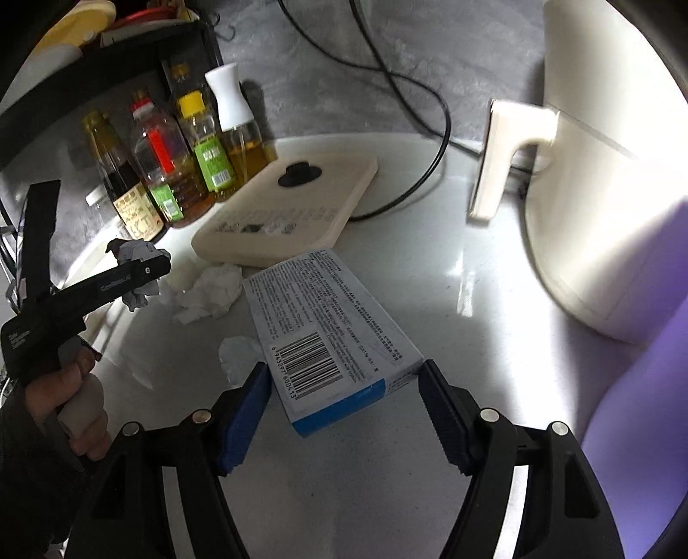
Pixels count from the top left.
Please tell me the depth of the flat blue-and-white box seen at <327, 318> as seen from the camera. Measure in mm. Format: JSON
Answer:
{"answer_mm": 129}
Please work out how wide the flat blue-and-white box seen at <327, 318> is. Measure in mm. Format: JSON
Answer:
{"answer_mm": 61}
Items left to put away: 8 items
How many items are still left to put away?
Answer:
There are 8 items left to put away.
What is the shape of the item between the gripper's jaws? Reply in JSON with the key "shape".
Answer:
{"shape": "rectangular box"}
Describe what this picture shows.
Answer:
A black gripper holds a printed box over a glossy white surface, with bottles, crumpled tissue, a pale flat device and a large white container with a handle around it, and a hand holding another black device at the left.
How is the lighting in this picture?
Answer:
Somewhat dim, with glare on the tabletop
